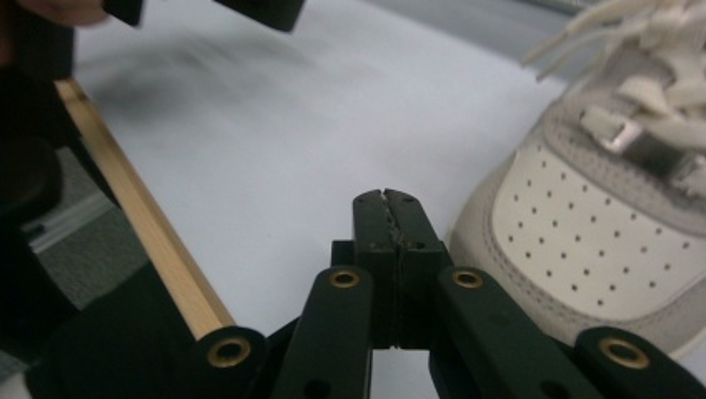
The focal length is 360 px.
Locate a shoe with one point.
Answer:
[600,216]

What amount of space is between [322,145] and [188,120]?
87 millimetres

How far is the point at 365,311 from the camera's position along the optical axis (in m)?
0.062

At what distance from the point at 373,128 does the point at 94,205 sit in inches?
44.42

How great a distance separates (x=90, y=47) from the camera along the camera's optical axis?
28.5cm

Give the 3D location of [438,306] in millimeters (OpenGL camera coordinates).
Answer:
(16, -20, -69)

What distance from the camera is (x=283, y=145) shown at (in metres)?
0.189

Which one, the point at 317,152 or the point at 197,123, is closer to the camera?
the point at 317,152

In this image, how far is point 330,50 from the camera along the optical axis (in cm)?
23.6

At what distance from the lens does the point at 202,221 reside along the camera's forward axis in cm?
16.6

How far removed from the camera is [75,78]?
0.259 m

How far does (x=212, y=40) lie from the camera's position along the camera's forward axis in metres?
0.264

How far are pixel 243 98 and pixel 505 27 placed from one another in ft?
0.553

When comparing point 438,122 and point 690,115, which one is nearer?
point 690,115

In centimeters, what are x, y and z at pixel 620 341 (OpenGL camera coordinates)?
(4.2, -2.2, -5.6)

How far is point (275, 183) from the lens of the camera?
0.174 m

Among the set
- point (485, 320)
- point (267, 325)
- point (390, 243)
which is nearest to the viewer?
point (485, 320)

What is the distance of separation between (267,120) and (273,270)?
94mm
